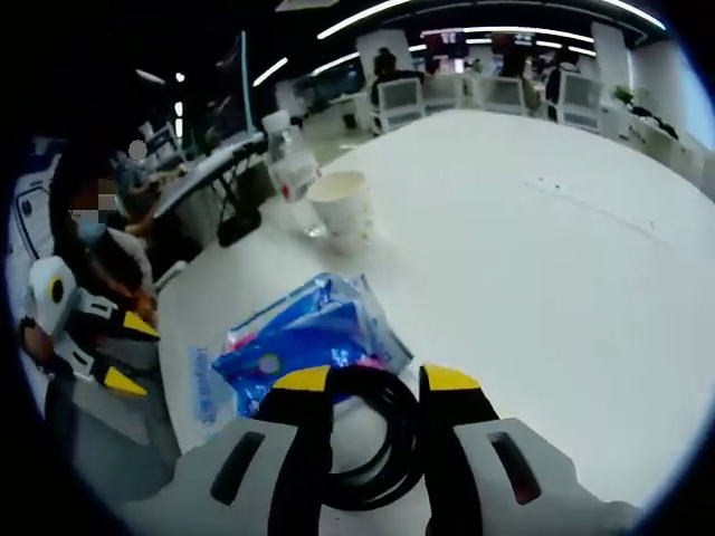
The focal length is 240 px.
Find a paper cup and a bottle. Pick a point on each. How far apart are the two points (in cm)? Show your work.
Paper cup: pixel (333, 189), depth: about 25.4 cm
Bottle: pixel (294, 170), depth: about 25.4 cm
Gap across the image: about 5.5 cm
Depth gap = 25.4 - 25.4 = 0.0 cm
Total distance = sqrt(gap across the image^2 + depth gap^2) = sqrt(5.5^2 + 0.0^2) = 5.5 cm
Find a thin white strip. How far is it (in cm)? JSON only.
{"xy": [316, 72], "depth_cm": 318.2}
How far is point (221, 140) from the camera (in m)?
0.53
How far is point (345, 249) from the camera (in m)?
0.27
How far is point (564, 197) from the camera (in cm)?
25.2
